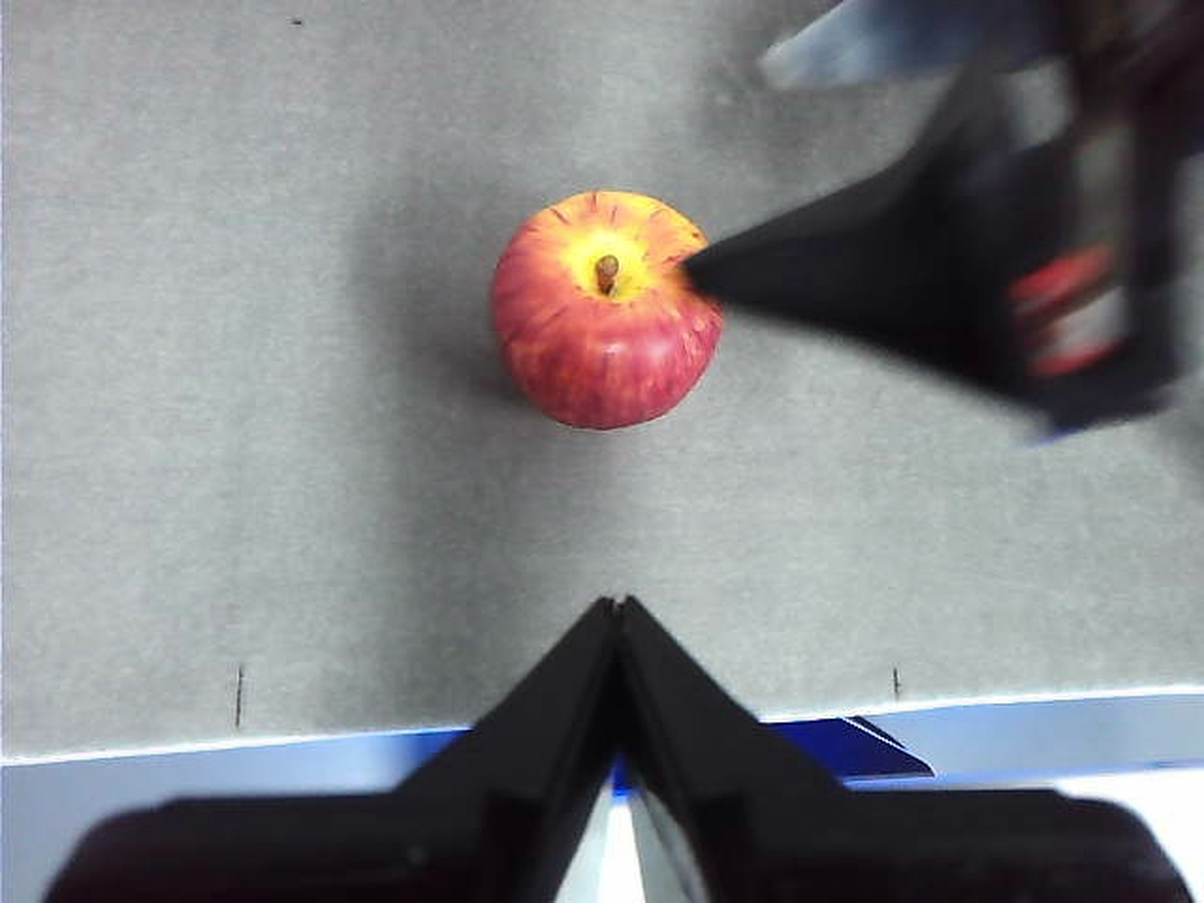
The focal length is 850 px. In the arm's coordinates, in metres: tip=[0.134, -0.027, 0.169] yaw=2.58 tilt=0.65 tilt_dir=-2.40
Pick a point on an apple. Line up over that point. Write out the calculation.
Apple: at (608, 333)
Spot straight below the gripper: (520, 674)
Gap right in the image ≈ 0.017 m
Gap up in the image ≈ 0.092 m
Image right, in the arm's axes = (cos(yaw), sin(yaw)) = (cos(2.58), sin(2.58)) = (-0.846, 0.533)
Image up, in the arm's axes = (-sin(yaw), cos(yaw)) = (-0.533, -0.846)
Move = gap right × image right + gap up × image up = 0.017 × (-0.846, 0.533) + 0.092 × (-0.533, -0.846) = (-0.063, -0.069) m
New position = tip + move = (0.134, -0.027) + (-0.063, -0.069) = (0.071, -0.096) m
Distance to move = √((-0.063)² + (-0.069)²) = 0.093 m
Lined up already (within 0.02 m)? 0.093 ≥ 0.02, so no
